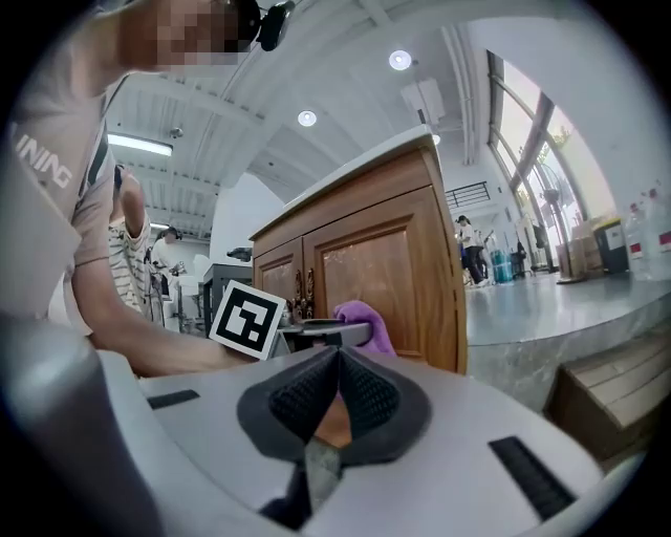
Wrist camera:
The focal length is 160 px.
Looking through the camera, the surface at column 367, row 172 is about twenty-seven centimetres away.
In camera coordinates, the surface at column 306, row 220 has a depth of thirty-six centimetres.
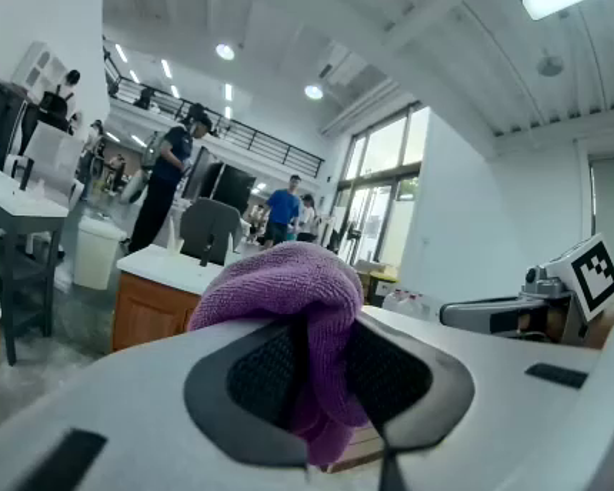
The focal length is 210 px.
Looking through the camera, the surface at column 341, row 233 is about five hundred fifty-three centimetres away.
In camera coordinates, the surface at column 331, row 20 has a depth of one hundred eight centimetres.
